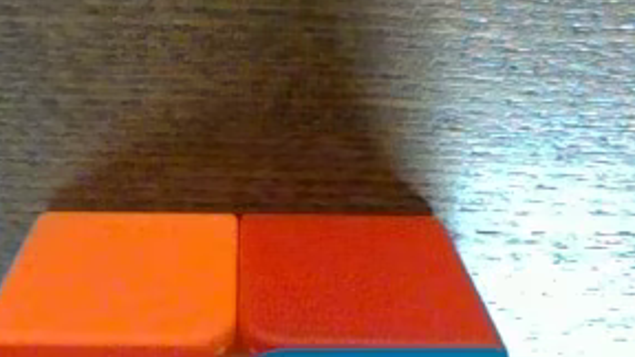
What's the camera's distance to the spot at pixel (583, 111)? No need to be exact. 0.09 metres
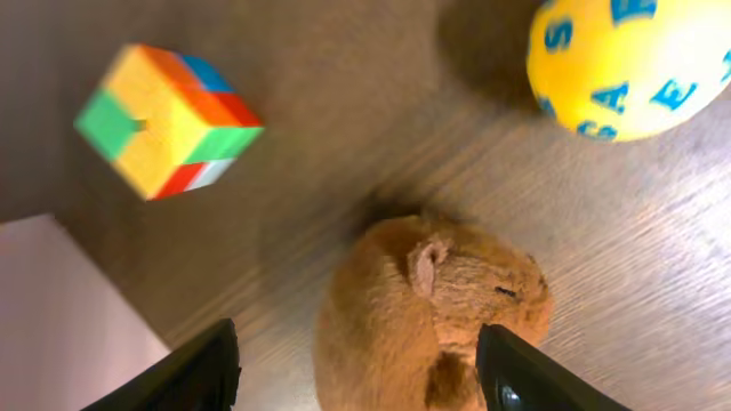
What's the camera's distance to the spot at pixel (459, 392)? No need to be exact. 0.14 metres
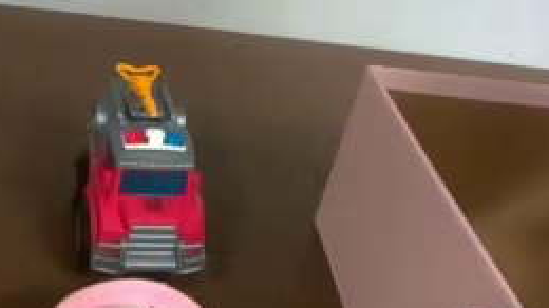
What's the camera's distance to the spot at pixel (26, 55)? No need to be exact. 0.51 metres
